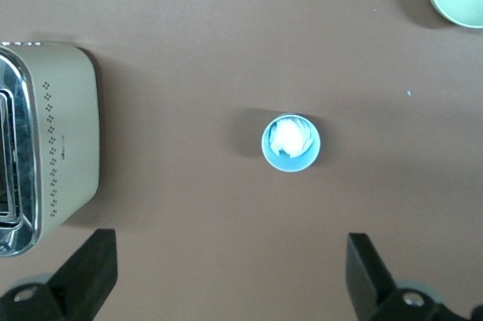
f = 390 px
The cream-and-chrome toaster at pixel x=23, y=101 sideways from the fingers: how far in cm?
24.9 cm left

48 cm forward along the gripper axis — would that still leave it short of the cream-and-chrome toaster at pixel x=23, y=101?
No

Along the hand's up/down axis, how far is the cream-and-chrome toaster at pixel x=23, y=101 from the gripper's pointing line in cm?
4.4 cm up

